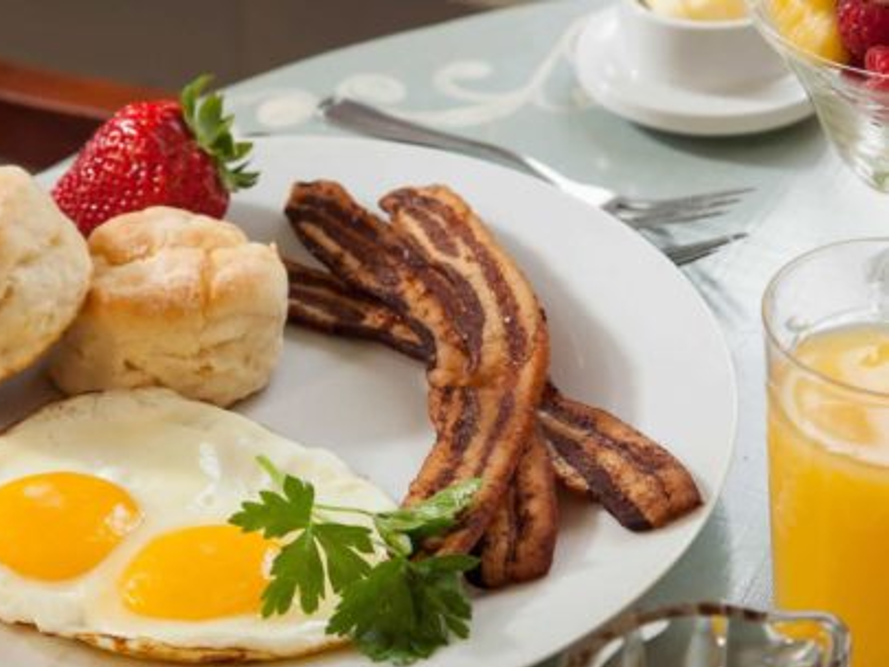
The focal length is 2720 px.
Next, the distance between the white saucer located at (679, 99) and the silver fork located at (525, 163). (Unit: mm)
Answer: about 66 mm
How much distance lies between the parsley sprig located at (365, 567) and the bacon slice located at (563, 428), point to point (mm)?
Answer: about 98 mm
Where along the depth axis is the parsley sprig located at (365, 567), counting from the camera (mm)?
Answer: about 741 mm
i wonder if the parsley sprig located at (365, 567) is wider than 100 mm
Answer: no
